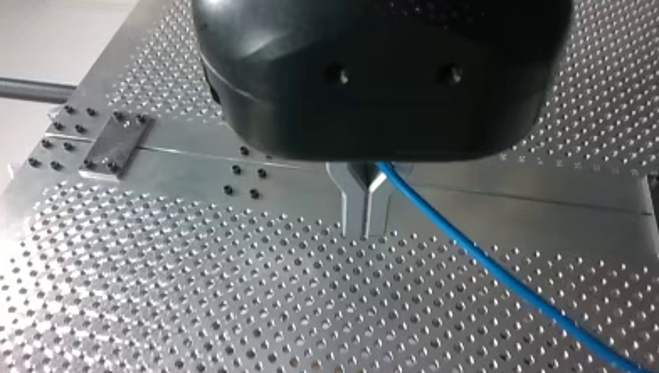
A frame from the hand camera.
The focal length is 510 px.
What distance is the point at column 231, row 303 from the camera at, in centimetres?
48.5 centimetres
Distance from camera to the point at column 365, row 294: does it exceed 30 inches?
Nope
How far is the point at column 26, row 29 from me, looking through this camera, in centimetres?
189.9 centimetres
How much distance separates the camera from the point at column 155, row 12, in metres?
0.783 metres
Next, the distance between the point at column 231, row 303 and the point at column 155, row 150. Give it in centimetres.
22.9 centimetres
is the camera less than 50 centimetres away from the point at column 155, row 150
Nope
